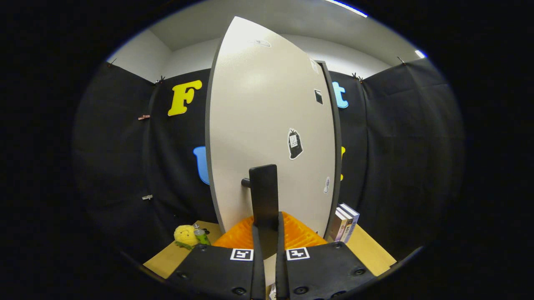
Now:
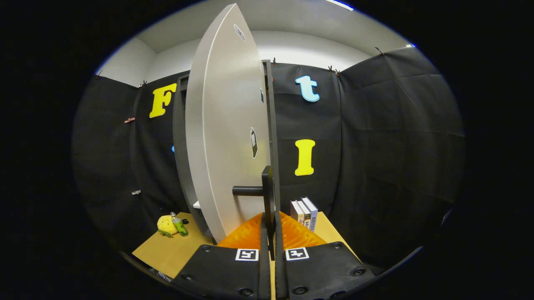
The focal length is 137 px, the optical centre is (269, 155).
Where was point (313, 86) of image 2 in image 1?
[341, 93]
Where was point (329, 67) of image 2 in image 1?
[353, 74]
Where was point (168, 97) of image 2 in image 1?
[190, 94]
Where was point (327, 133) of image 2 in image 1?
[354, 140]
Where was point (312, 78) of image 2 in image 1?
[340, 85]
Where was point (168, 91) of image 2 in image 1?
[191, 88]
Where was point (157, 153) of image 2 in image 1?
[175, 155]
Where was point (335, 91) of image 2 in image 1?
[360, 98]
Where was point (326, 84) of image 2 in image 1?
[352, 91]
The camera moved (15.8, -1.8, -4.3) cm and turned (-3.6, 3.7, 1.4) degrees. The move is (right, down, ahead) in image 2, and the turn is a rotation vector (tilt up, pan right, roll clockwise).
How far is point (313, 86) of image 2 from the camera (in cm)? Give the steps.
Same point in image 1: (341, 93)
Lens distortion: too large to triangulate
Estimated depth ≈ 92.4 cm
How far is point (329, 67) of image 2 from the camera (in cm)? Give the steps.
Same point in image 1: (353, 74)
Lens distortion: too large to triangulate
Estimated depth ≈ 91.6 cm
